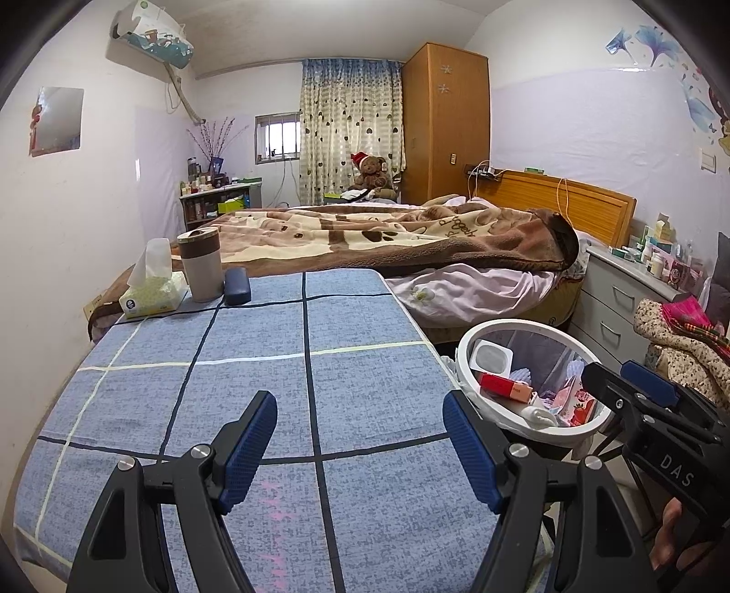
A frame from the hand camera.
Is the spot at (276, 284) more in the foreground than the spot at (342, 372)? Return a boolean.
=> False
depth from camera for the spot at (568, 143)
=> 1020 mm from the camera.
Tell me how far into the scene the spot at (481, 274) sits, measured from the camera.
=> The depth is 738 mm.
